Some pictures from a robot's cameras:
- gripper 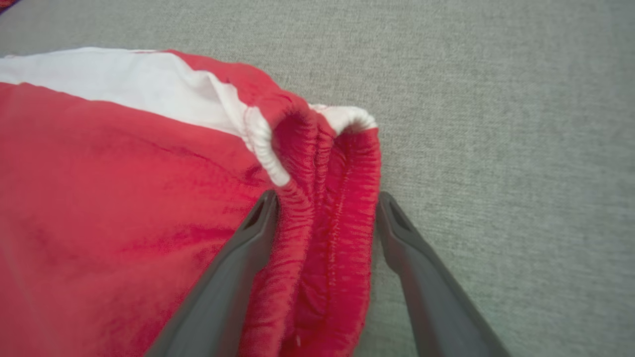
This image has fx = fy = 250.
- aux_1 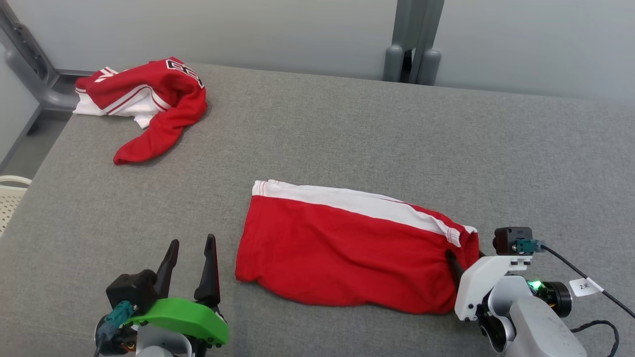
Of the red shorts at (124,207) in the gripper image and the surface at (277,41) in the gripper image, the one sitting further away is the surface at (277,41) in the gripper image.
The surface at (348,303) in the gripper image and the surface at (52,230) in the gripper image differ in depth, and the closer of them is the surface at (348,303) in the gripper image.
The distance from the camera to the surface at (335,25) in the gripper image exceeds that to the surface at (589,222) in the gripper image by 5 cm.
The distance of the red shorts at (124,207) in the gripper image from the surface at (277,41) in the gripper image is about 12 cm.
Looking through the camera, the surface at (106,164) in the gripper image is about 12 cm away.
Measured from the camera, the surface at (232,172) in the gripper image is 10 cm away.
